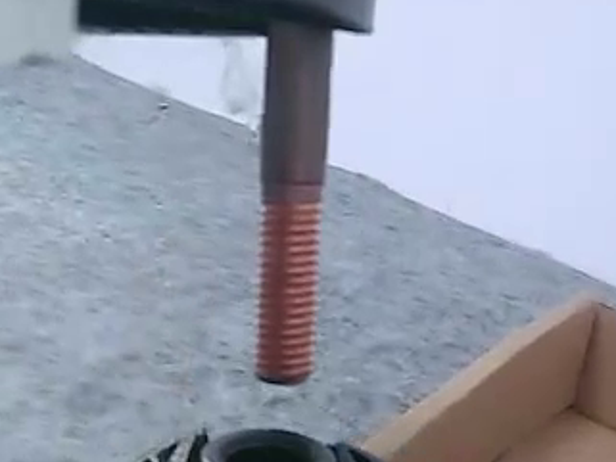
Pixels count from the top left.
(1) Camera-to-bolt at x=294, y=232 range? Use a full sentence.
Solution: Measured from the camera, the bolt at x=294, y=232 is 121 millimetres away.
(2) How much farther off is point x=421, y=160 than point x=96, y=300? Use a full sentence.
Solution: Depth-wise, point x=421, y=160 exceeds point x=96, y=300 by 153 millimetres.
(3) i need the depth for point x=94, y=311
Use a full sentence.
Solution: The camera is separated from point x=94, y=311 by 285 millimetres.
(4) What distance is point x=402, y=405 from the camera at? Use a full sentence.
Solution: Looking through the camera, point x=402, y=405 is about 267 millimetres away.
